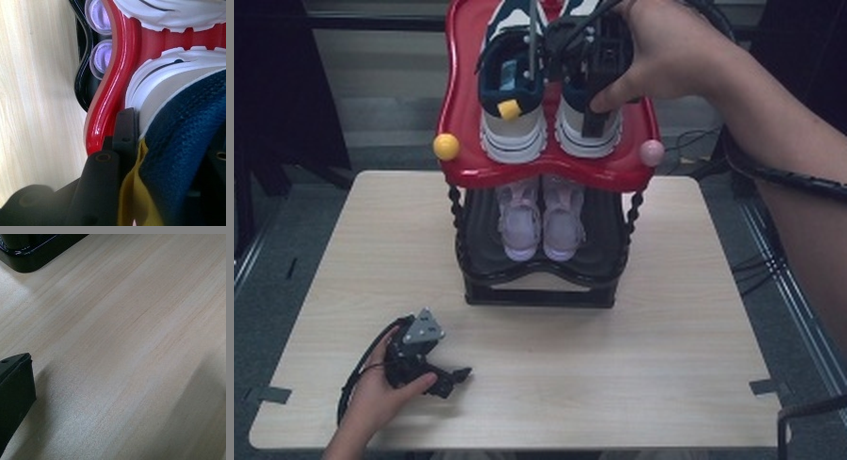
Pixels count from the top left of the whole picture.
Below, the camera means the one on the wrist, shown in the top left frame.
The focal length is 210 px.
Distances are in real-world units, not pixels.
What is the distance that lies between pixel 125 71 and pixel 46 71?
0.331m

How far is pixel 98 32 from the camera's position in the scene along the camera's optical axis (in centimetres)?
30.4

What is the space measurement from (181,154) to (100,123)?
0.099m

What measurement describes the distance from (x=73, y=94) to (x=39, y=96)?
69mm

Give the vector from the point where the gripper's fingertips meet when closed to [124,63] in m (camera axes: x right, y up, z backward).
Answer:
(-0.011, 0.040, -0.029)

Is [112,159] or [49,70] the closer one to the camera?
[112,159]

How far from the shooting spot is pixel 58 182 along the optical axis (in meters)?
0.522

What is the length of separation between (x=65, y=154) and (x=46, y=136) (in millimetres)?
65

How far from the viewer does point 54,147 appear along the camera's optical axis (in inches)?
19.34

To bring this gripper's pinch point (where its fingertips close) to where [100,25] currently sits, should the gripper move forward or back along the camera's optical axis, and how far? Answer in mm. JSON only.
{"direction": "forward", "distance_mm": 187}

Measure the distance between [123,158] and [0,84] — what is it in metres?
0.420

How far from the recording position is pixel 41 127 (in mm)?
471

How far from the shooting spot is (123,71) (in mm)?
143

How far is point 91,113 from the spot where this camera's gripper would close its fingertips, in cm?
6.3

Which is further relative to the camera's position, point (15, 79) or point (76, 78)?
point (15, 79)

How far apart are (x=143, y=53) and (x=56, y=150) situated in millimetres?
407

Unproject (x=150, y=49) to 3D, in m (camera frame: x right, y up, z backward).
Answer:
(0.025, 0.042, -0.132)

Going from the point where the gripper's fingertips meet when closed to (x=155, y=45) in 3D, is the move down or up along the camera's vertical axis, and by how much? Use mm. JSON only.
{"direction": "up", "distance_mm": 49}

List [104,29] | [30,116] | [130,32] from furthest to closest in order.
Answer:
[30,116] → [104,29] → [130,32]

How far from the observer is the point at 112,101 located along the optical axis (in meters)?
0.154

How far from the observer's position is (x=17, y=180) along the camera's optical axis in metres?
0.500

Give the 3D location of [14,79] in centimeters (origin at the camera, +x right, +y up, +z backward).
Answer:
(-19.6, 6.7, -43.0)

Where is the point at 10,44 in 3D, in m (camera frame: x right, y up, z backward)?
(-0.194, 0.131, -0.409)

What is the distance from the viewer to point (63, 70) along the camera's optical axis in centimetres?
44.0

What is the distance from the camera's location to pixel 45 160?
0.497m

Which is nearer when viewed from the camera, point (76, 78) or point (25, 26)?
point (76, 78)

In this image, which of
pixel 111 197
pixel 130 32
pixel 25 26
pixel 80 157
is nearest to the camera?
pixel 111 197
